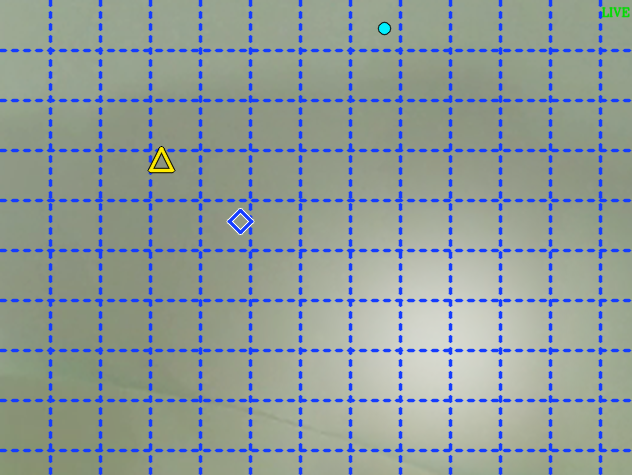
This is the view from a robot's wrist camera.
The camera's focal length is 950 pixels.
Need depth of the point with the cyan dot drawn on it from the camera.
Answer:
8.1cm
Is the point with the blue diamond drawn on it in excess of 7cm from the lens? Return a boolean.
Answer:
true
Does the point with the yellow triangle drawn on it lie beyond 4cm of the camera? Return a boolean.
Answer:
true
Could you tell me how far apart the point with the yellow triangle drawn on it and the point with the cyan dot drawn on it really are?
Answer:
3.1cm
